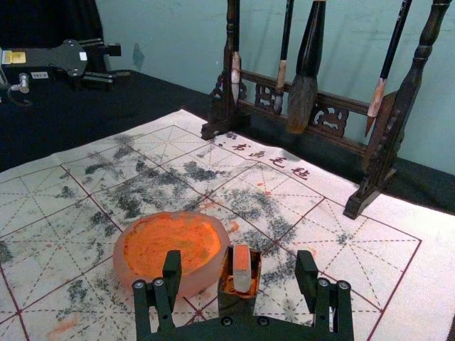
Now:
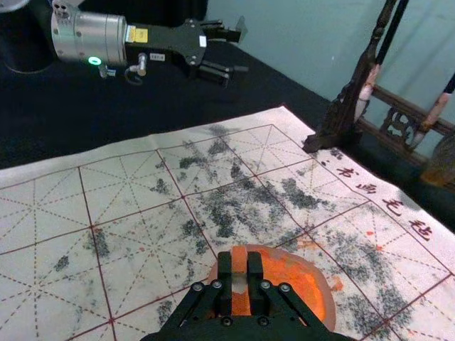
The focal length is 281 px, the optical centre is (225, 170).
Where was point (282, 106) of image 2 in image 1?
[181, 110]
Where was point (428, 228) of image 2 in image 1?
[306, 171]
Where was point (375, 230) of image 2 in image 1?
[264, 181]
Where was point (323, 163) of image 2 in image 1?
[220, 145]
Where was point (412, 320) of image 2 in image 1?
[296, 235]
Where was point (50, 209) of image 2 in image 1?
out of view
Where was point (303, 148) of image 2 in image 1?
[201, 137]
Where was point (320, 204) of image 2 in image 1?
[218, 174]
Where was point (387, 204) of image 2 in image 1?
[273, 161]
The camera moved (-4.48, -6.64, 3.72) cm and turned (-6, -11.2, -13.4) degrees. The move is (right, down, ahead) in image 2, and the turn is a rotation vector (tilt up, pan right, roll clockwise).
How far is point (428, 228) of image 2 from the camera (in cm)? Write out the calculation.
Match in image 1: (306, 171)
Lens distortion: small
Corrected for the turn = (306, 171) rotated by (6, 11.2, 13.4) degrees = (370, 168)
Shift in y = 168 - 228 = -60 px
Pixels from centre = 168 - 170 = -2 px
Depth = (focal length * move down - pixels from centre * move ahead) / shift = (281 * (-6.64) - (-2) * 3.72) / (-60) = (-1865.84 - (-7.44)) / (-60) = -1858.4 / (-60) = 31.0 cm
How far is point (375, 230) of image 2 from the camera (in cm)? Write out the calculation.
Match in image 1: (264, 181)
Lens distortion: small
Corrected for the turn = (264, 181) rotated by (6, 11.2, 13.4) degrees = (321, 167)
Shift in y = 167 - 230 = -63 px
Pixels from centre = 167 - 170 = -3 px
Depth = (focal length * move down - pixels from centre * move ahead) / shift = (281 * (-6.64) - (-3) * 3.72) / (-63) = (-1865.84 - (-11.16)) / (-63) = -1854.68 / (-63) = 29.4 cm
